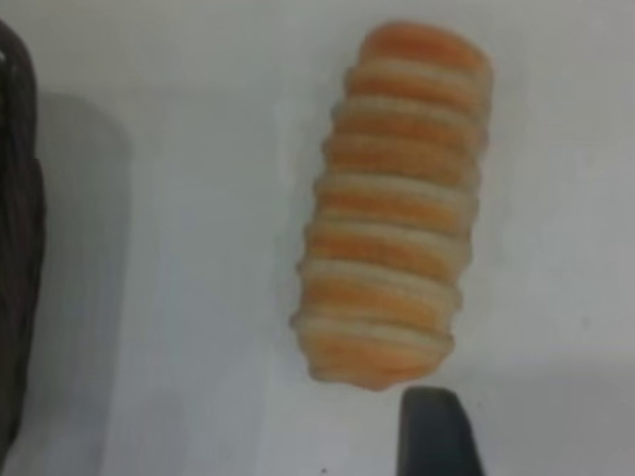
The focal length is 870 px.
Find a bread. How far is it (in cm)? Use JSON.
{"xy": [382, 266], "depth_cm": 31.1}
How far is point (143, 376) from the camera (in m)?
0.357
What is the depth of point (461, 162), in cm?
32.5
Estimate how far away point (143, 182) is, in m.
0.378
